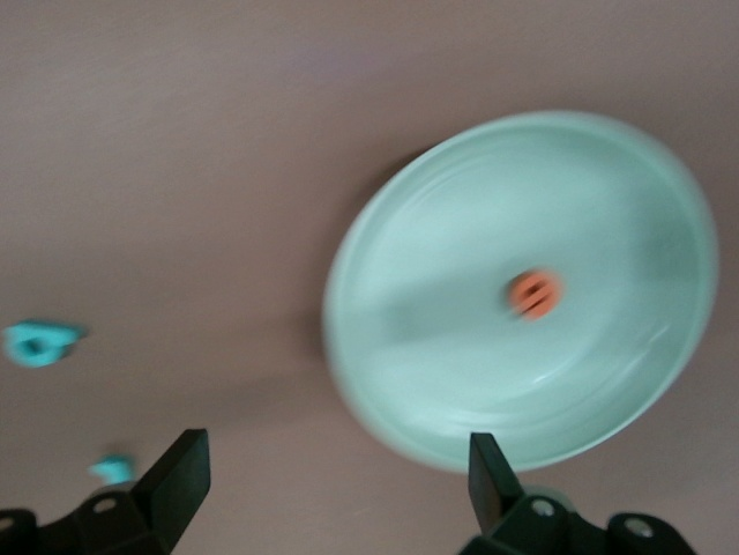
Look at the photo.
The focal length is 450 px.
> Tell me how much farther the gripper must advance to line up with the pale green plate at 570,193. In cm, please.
7.6 centimetres or so.
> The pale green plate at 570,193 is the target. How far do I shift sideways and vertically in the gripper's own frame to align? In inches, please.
You'd move 4.5 inches to the right and 3.8 inches up.
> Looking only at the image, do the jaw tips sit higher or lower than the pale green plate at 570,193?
In the image, the jaw tips appear lower than the pale green plate at 570,193.
